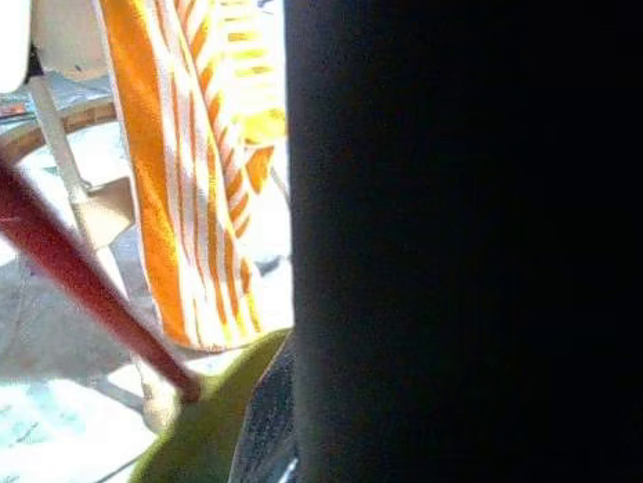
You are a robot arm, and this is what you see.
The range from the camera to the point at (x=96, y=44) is 88 centimetres.
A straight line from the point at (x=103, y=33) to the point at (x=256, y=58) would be 28 centimetres long.
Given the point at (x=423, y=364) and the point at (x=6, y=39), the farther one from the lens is the point at (x=6, y=39).
